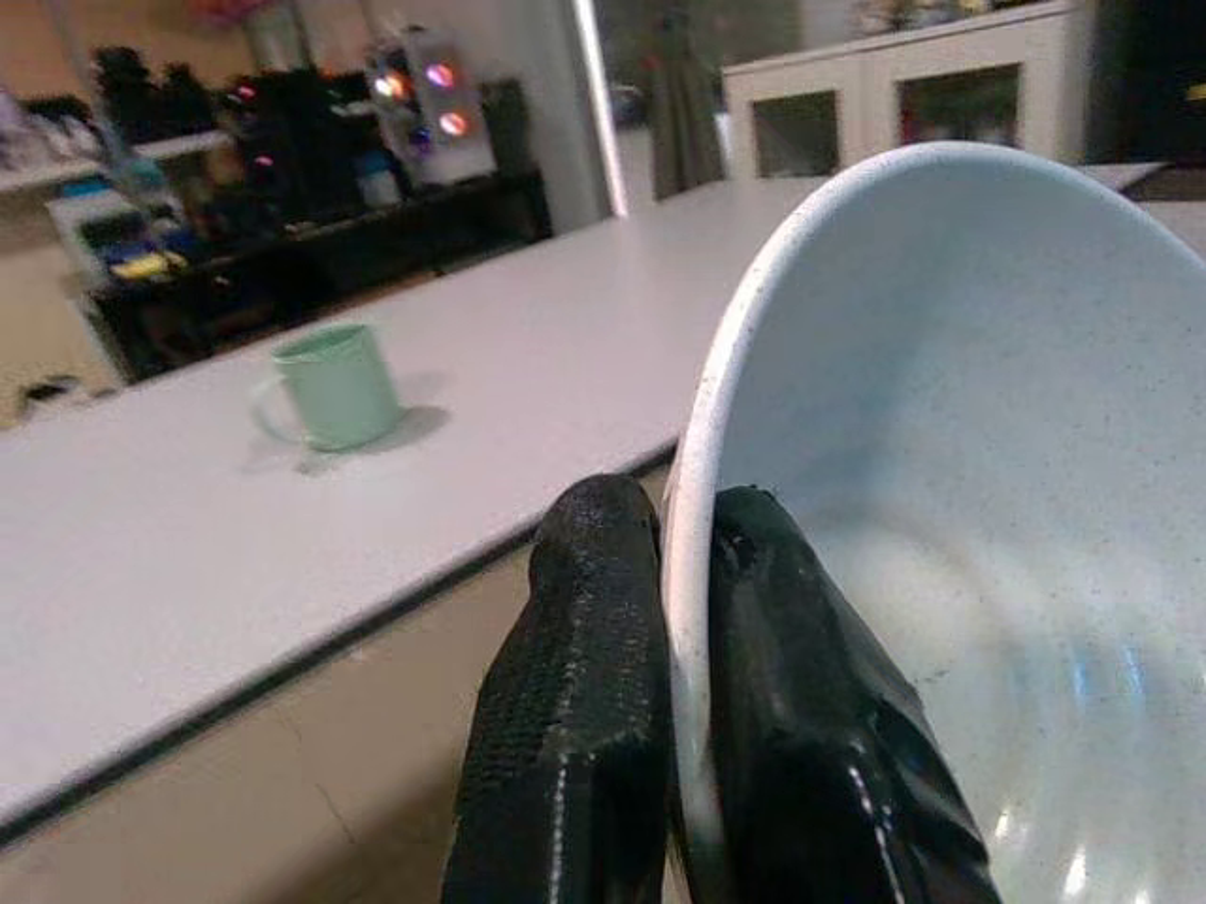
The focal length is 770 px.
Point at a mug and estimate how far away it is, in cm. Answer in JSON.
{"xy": [332, 375], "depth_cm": 53.5}
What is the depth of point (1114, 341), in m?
0.129
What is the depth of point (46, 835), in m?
0.307
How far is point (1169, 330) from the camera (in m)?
0.126
